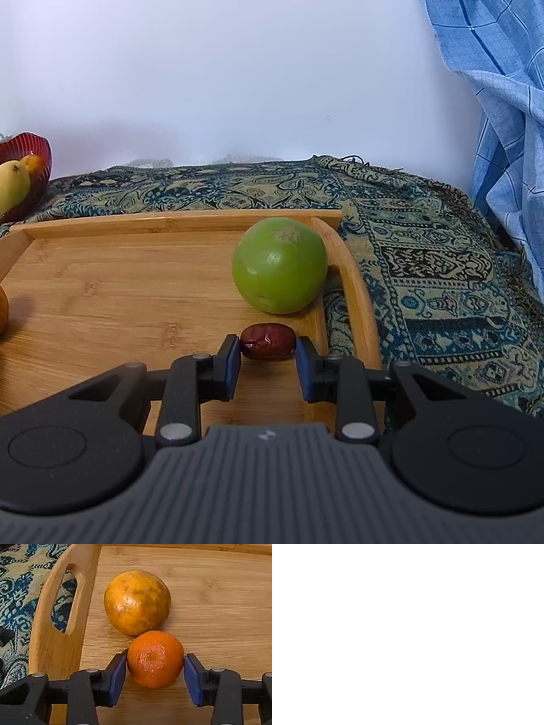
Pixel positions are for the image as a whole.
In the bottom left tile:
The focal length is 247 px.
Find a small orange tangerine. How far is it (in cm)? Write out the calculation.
Location: (156, 659)
Edge pixels: (149, 688), (160, 631)
Size in the image = √((160 - 149)² + (688 - 631)²) = 58 px
Physical size ≈ 4.0 cm
Depth = focal length × physical size / size in the image = 247 × 4.0 / 58 = 17.0 cm
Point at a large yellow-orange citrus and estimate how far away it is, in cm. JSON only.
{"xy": [137, 602], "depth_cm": 17.6}
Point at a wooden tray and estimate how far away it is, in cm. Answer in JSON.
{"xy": [256, 597], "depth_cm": 25.8}
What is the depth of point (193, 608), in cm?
23.6
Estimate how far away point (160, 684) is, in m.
0.157
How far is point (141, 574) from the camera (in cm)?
18.8
